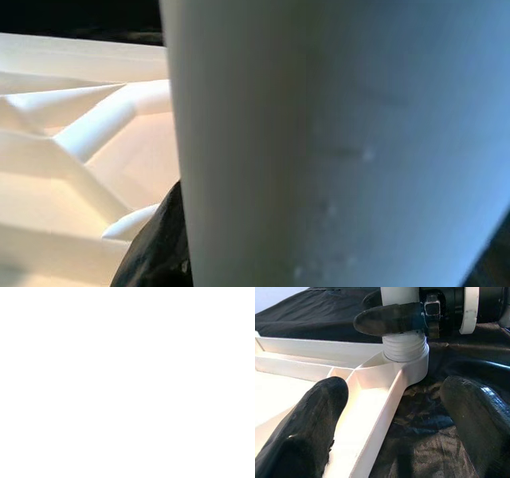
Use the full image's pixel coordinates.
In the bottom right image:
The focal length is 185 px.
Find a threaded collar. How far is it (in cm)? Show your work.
Location: (405, 348)
Edge pixels: (383, 351), (427, 343)
Apparent size = √((427 − 383)² + (351 − 343)²) = 45 px
Actual size ≈ 4.9 cm
Depth = focal length × actual size / apparent size = 185 × 4.9 / 45 = 20.1 cm
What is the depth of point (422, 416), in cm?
17.9
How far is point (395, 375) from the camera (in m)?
0.20
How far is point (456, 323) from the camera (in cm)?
15.4
